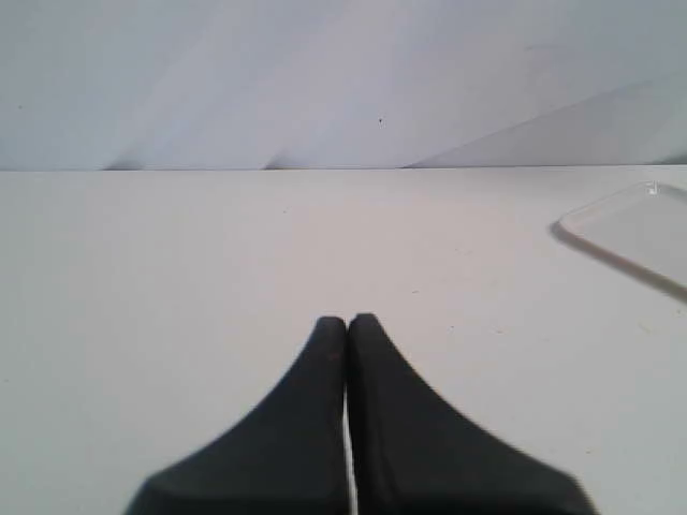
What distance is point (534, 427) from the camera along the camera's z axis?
32.5cm

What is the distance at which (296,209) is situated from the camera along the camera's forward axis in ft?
1.895

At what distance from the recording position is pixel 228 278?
467 mm

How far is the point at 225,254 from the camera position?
50.0 centimetres

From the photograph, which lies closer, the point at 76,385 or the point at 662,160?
the point at 76,385

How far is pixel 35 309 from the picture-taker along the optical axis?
1.424ft

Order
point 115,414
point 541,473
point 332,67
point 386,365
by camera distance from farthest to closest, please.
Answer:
point 332,67 > point 115,414 > point 386,365 > point 541,473

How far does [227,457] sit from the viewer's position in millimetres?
65

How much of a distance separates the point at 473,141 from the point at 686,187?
0.793 ft

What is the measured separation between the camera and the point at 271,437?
0.070m

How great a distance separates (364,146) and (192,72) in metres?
0.216

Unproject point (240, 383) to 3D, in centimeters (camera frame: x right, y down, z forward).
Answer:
(-6.8, 10.2, 35.9)

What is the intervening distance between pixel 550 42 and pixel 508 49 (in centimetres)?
4.5

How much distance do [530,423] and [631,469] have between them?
0.057m

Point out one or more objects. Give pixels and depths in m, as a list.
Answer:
- tray (633, 231): 0.524 m

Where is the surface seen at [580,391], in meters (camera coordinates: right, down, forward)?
(0.156, 0.103, 0.349)

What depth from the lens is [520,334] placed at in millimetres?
397

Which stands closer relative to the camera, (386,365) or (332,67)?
(386,365)
